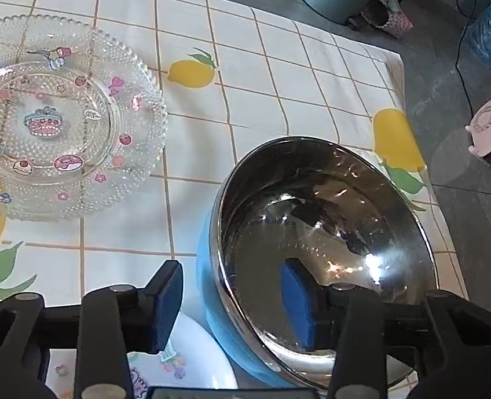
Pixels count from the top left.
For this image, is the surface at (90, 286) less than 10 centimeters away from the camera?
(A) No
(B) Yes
A
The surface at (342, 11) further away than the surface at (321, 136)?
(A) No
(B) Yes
B
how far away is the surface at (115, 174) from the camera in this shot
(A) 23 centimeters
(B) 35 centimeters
A
